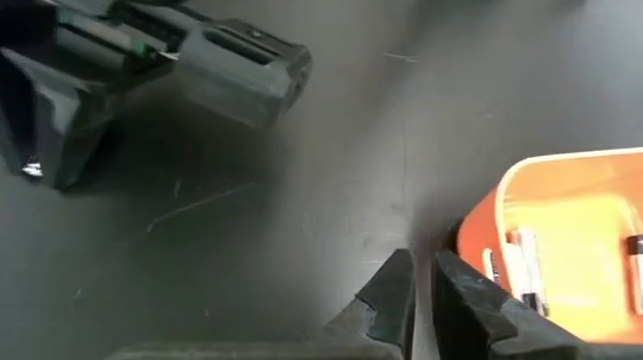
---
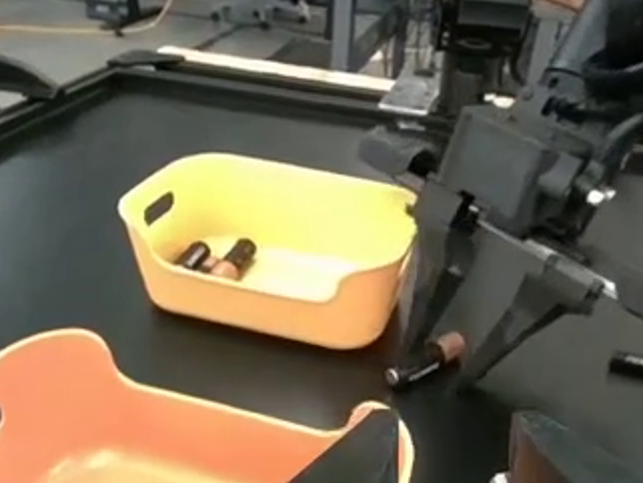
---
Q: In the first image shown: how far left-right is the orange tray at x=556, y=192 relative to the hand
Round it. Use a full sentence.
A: The side-to-side move that centers the gripper on the orange tray at x=556, y=192 is 9cm right.
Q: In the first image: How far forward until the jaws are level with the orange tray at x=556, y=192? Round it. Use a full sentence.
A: The remaining forward travel before the fingers are even with the orange tray at x=556, y=192 is 12cm.
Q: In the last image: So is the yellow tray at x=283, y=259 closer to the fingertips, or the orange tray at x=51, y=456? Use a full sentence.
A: Comparing the yellow tray at x=283, y=259 with the orange tray at x=51, y=456, the fingertips are nearer to the orange tray.
